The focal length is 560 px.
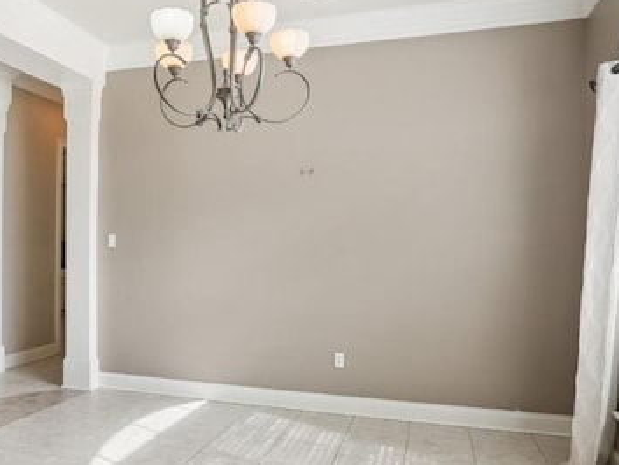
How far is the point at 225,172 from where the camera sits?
4268 millimetres

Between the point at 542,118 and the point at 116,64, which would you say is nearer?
the point at 542,118

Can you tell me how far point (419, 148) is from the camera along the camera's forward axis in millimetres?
3966

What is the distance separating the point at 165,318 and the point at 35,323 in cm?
195

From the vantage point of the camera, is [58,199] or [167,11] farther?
[58,199]

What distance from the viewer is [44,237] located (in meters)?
5.52

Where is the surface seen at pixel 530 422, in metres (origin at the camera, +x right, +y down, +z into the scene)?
(1.41, 1.23, 3.76)

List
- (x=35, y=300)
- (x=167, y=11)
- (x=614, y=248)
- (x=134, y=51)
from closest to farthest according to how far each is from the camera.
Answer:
(x=167, y=11), (x=614, y=248), (x=134, y=51), (x=35, y=300)

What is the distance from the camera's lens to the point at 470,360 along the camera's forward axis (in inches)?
152

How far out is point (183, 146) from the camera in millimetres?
4367

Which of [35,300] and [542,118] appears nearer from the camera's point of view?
[542,118]

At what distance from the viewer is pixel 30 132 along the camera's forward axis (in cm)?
533

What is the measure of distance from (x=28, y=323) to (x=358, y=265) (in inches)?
137

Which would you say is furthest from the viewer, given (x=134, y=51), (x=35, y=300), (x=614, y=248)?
(x=35, y=300)

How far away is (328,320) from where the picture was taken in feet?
13.3

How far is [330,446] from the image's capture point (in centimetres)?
333

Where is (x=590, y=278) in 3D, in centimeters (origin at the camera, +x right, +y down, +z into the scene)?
(139, 23, 298)

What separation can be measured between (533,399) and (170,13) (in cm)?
320

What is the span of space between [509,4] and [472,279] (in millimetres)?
1797

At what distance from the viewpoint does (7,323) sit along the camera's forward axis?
5029 millimetres

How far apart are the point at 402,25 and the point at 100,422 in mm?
3393

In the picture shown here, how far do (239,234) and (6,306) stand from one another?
2577mm

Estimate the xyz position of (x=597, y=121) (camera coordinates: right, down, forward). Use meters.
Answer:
(1.41, -0.54, 2.99)
